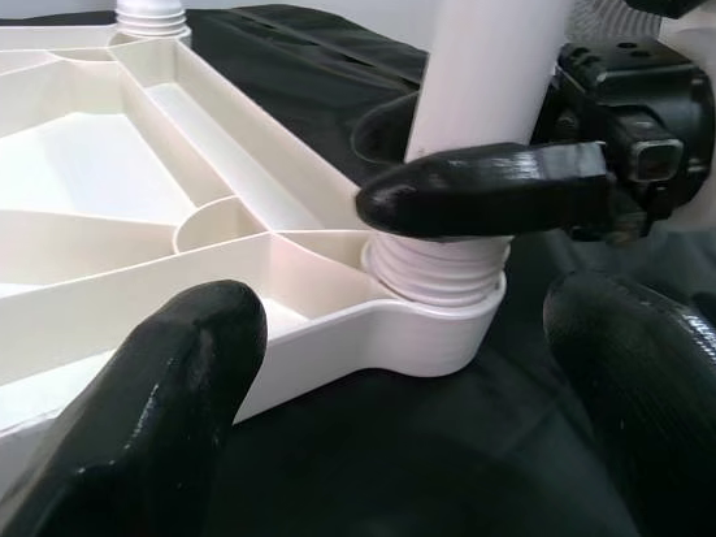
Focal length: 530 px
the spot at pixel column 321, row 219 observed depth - 25 centimeters
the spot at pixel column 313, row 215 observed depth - 26 centimeters
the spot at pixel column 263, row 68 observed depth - 47 centimeters
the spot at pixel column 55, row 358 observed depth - 17 centimeters
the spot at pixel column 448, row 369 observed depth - 19 centimeters
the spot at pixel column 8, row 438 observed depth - 11 centimeters
